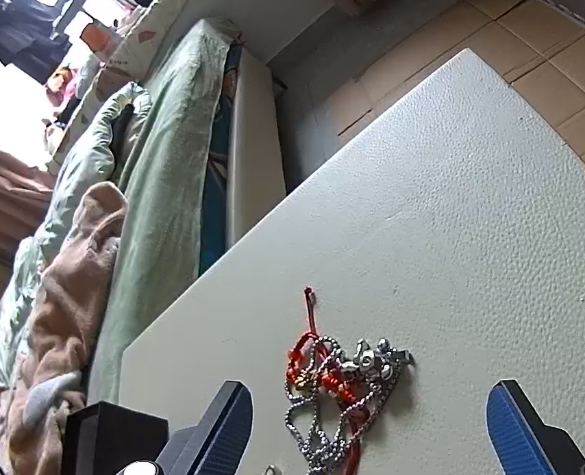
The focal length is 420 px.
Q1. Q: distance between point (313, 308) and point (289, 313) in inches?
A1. It comes to 0.8 inches.

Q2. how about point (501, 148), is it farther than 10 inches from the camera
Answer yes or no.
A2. no

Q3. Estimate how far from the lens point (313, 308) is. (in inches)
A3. It's roughly 9.1 inches from the lens.

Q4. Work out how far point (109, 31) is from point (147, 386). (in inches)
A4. My estimate is 68.9 inches.

